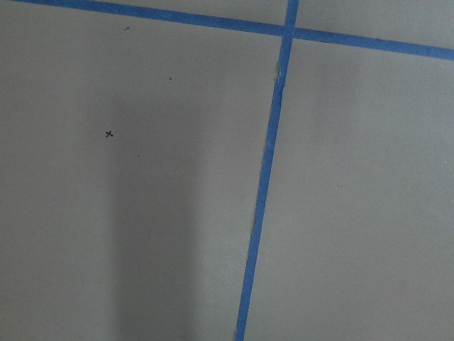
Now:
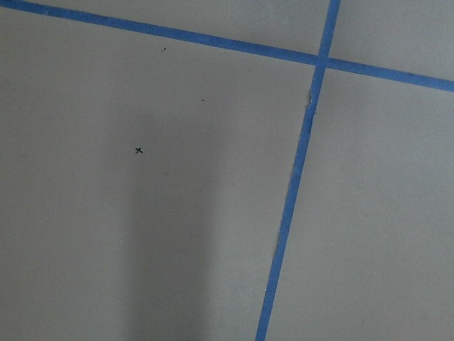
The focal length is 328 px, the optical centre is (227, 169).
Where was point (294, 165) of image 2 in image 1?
[267, 140]
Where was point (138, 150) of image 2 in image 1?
[108, 133]
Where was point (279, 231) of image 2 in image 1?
[256, 206]
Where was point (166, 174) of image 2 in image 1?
[138, 156]
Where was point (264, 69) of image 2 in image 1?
[231, 43]
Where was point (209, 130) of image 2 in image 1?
[179, 109]
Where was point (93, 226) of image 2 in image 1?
[70, 213]
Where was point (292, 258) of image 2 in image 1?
[270, 233]
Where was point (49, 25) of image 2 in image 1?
[7, 10]
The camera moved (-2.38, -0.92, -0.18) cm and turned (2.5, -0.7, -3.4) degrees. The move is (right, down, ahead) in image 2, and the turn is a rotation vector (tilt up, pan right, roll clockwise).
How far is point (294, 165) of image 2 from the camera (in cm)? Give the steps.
In image 1: (267, 140)
Lens distortion: small
Corrected for the turn = (267, 140) rotated by (-2.5, 0.7, 3.4) degrees = (272, 157)
Shift in x = 272 - 294 = -22 px
Pixels from centre = 272 - 227 = 45 px
Depth = (focal length × move right - pixels from centre × move ahead) / shift = (328 × (-2.38) - 45 × (-0.18)) / (-22) = (-780.64 - (-8.1)) / (-22) = -772.54 / (-22) = 35.1 cm
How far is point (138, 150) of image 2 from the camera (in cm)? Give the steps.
In image 1: (108, 133)
Lens distortion: small
Corrected for the turn = (108, 133) rotated by (-2.5, 0.7, 3.4) degrees = (115, 141)
Shift in x = 115 - 138 = -23 px
Pixels from centre = 115 - 227 = -112 px
Depth = (focal length × move right - pixels from centre × move ahead) / shift = (328 × (-2.38) - (-112) × (-0.18)) / (-23) = (-780.64 - 20.16) / (-23) = -800.8 / (-23) = 34.8 cm
